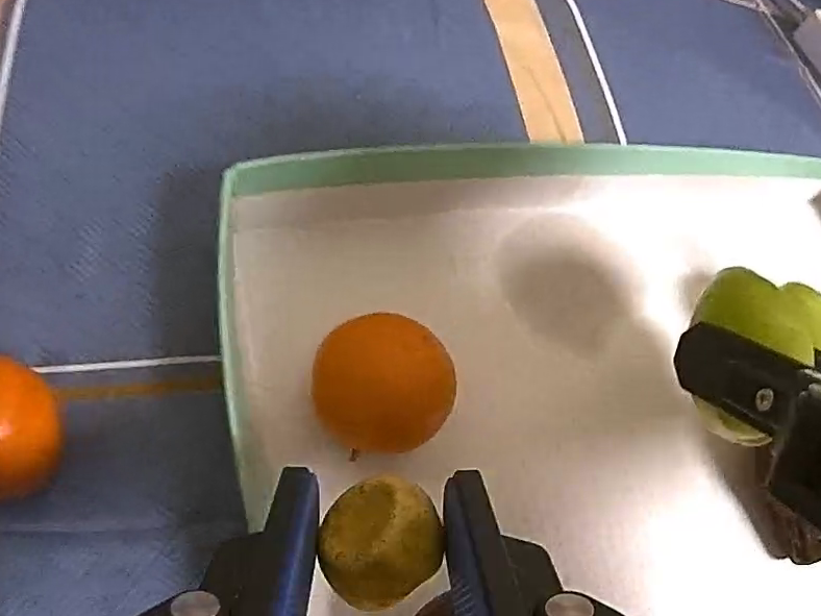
Query: teleop here, will the orange at pixel (382, 382) fit between the pads at 2 cm open? Yes or no?
Result: no
